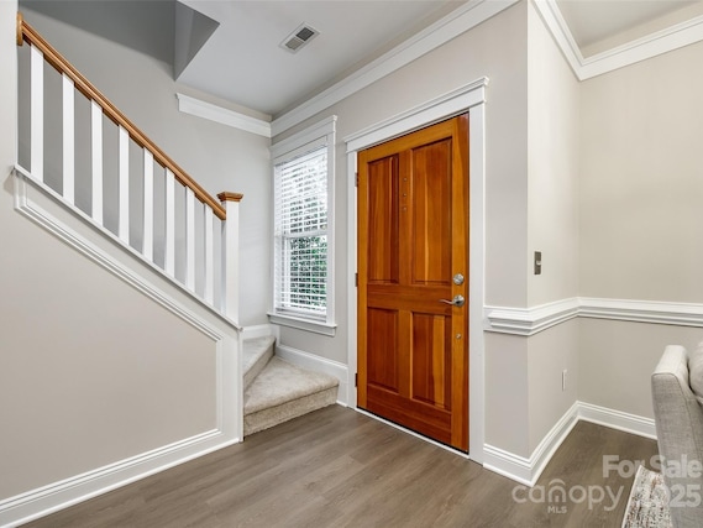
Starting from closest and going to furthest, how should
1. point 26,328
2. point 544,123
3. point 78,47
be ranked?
point 26,328
point 544,123
point 78,47

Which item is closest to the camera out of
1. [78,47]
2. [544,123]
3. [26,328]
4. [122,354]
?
[26,328]

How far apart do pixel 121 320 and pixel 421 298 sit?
6.23 feet

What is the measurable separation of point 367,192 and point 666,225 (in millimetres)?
2127

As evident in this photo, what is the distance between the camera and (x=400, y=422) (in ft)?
8.41

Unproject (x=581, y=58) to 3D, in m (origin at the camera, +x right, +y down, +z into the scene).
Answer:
(1.80, -1.61, 2.76)

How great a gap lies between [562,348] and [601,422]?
763 mm

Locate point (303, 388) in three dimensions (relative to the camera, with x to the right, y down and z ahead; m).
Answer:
(-0.40, 1.02, 2.75)

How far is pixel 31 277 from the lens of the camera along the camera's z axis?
1581mm

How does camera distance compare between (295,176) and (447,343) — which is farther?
(295,176)

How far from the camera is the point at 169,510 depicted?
167cm

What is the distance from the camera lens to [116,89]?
9.38 ft

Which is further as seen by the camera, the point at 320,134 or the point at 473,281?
the point at 320,134

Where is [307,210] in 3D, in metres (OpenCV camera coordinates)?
(-0.47, -0.55, 3.47)

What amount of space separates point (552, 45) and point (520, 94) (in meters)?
0.70

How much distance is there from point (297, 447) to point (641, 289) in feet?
8.95

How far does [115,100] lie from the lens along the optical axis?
2.86 meters

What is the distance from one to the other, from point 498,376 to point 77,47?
13.2ft

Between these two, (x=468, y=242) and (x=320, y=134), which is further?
(x=320, y=134)

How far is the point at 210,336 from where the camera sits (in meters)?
2.22

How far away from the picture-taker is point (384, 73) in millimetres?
2687

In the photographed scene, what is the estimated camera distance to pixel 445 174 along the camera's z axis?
2.32 meters

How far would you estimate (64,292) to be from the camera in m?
1.67
